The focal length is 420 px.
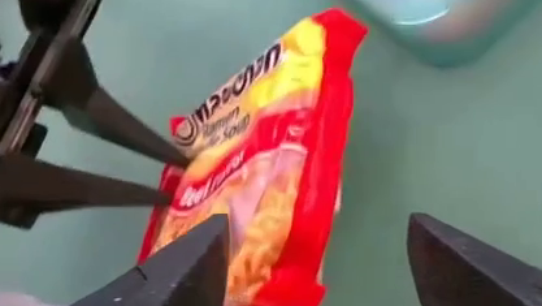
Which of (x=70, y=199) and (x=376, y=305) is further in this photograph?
(x=70, y=199)

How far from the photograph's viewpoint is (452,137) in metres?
0.17

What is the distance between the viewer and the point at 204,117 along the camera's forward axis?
222 millimetres

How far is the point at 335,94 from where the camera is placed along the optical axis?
0.510ft

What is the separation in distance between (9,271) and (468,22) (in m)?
0.36

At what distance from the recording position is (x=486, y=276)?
0.07 meters

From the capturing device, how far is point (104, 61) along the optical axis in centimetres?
36.5

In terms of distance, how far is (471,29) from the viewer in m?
0.16

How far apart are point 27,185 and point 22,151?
2.6 cm

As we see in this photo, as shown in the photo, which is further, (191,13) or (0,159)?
(191,13)

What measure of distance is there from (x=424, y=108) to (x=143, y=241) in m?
0.17

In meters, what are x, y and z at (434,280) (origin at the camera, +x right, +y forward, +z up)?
(0.036, 0.090, -0.028)

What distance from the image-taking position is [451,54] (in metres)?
0.17

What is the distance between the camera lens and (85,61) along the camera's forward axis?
0.22 metres

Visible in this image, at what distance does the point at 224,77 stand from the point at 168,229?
0.343 ft

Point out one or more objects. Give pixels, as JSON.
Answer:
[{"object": "packet", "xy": [259, 180]}]

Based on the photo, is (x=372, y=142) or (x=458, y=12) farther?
(x=372, y=142)

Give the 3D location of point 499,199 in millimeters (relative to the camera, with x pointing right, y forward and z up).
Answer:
(85, 154, -17)
